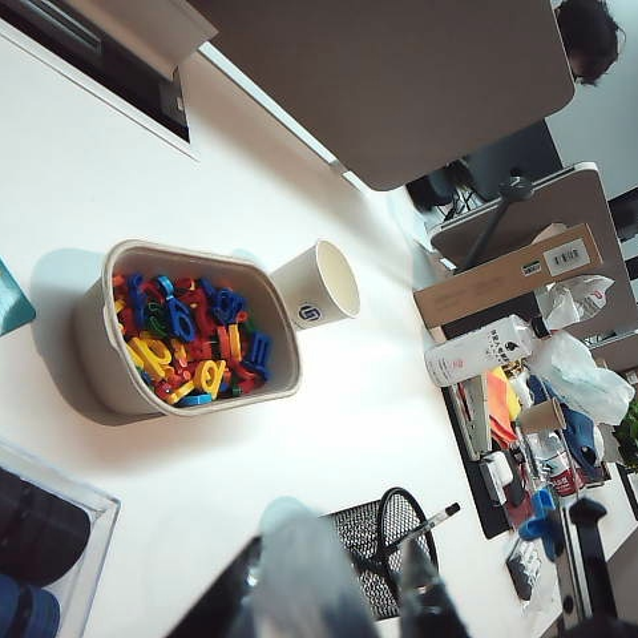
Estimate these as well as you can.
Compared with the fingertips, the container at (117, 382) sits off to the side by 146 mm left.
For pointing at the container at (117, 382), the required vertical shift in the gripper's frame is down.
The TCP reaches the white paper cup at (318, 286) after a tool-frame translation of 57 mm left, 138 mm down and 386 mm forward.
